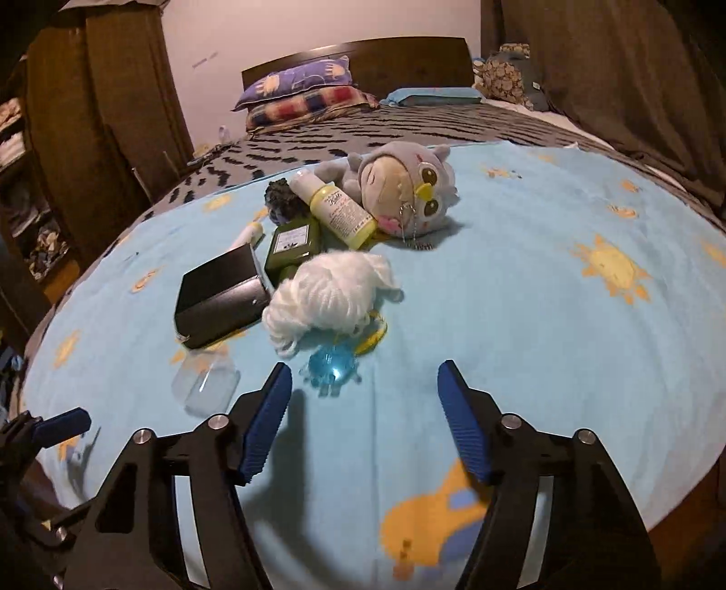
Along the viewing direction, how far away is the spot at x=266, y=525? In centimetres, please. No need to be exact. Roughly 8 centimetres from the viewpoint.
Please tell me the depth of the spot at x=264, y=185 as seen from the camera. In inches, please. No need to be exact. It's 17 inches away.
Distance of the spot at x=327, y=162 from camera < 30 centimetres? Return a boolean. true
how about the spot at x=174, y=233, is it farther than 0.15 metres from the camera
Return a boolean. true
